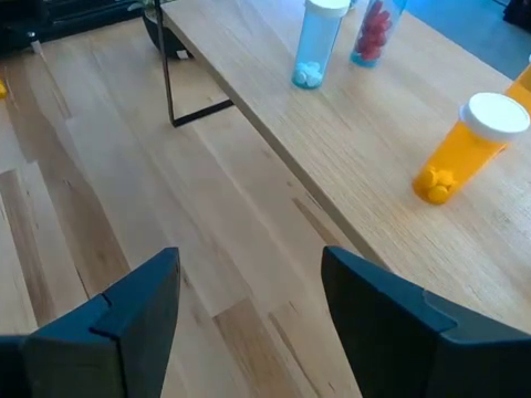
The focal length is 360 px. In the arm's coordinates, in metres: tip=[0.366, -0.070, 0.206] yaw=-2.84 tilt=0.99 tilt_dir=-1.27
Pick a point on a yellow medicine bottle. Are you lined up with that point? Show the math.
Yellow medicine bottle: pixel (495, 119)
Where the gripper would land if it went straight down: (235, 382)
Gap right in the picture ≈ 0.110 m
Gap up in the picture ≈ 0.074 m
Picture right, in the arm's axes = (cos(yaw), sin(yaw)) = (cos(-2.84), sin(-2.84)) = (-0.955, -0.297)
Picture up, in the arm's axes = (-sin(yaw), cos(yaw)) = (0.297, -0.955)
Move = gap right · picture right + gap up · picture up = 0.110 · (-0.955, -0.297) + 0.074 · (0.297, -0.955) = (-0.083, -0.103) m
New position = tip + move = (0.366, -0.070) + (-0.083, -0.103) = (0.283, -0.173) m
Length of the move = √((-0.083)² + (-0.103)²) = 0.132 m
Lined up (within 0.02 m)? 0.132 ≥ 0.02, so no
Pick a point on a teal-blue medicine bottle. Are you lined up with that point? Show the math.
Teal-blue medicine bottle: pixel (308, 66)
Where the gripper would land if it went straight down: (235, 382)
Gap right in the picture ≈ 0.048 m
Gap up in the picture ≈ 0.175 m
Picture right, in the arm's axes = (cos(yaw), sin(yaw)) = (cos(-2.84), sin(-2.84)) = (-0.955, -0.297)
Picture up, in the arm's axes = (-sin(yaw), cos(yaw)) = (0.297, -0.955)
Move = gap right · picture right + gap up · picture up = 0.048 · (-0.955, -0.297) + 0.175 · (0.297, -0.955) = (0.006, -0.181) m
New position = tip + move = (0.366, -0.070) + (0.006, -0.181) = (0.372, -0.251) m
Length of the move = √(0.006² + (-0.181)²) = 0.181 m
Lined up (within 0.02 m)? 0.181 ≥ 0.02, so no
